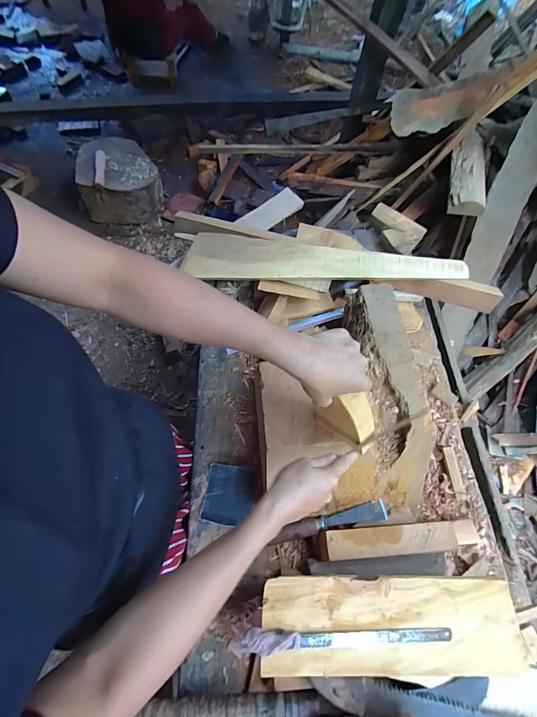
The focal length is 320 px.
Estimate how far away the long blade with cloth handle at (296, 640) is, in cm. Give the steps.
Edge pixels: (232, 642), (446, 642)
Real span ≈ 32.6 cm
Span in the image = 446 - 232 = 214 px
Distance from the camera = focal length * real span / span in the image = 320 * 32.6 / 214 = 48.7 cm
